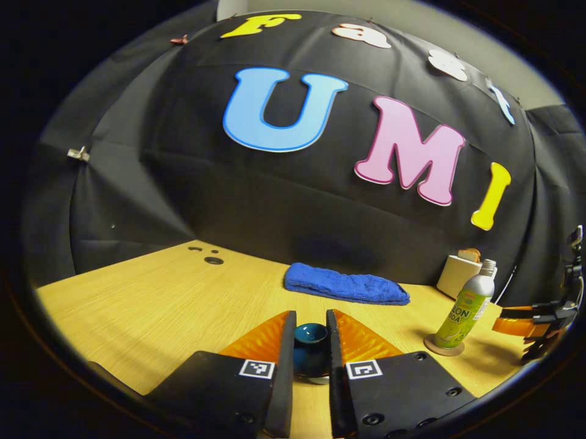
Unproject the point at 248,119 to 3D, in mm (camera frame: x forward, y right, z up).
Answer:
(524, -147, 345)

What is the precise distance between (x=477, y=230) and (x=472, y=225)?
0.163ft

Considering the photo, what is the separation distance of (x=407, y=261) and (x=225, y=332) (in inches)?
25.66

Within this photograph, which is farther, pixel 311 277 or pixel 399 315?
pixel 311 277

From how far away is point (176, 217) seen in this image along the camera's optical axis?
62.5cm

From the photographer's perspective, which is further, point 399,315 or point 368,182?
point 368,182

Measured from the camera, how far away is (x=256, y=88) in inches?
19.60

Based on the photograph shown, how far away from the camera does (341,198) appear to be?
23.10 inches

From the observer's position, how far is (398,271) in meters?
0.634

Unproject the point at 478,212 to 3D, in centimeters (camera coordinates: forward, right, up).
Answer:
(55.0, 76.8, 4.1)

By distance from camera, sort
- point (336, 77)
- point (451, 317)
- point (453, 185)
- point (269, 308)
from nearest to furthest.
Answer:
point (451, 317)
point (269, 308)
point (336, 77)
point (453, 185)

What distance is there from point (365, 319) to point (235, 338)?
271 millimetres

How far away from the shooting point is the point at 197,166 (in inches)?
22.47

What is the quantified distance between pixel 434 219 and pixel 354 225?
314 millimetres

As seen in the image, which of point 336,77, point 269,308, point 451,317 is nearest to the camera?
point 451,317

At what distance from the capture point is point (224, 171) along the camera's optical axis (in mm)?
579

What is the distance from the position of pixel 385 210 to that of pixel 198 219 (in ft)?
2.075

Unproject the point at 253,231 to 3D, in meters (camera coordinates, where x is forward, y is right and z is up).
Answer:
(0.637, -0.131, -0.043)

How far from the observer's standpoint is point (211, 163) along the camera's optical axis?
56.9cm

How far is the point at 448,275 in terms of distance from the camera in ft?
1.915

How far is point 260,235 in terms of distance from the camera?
638 millimetres

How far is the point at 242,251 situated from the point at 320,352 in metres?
0.610

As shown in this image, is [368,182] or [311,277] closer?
[311,277]
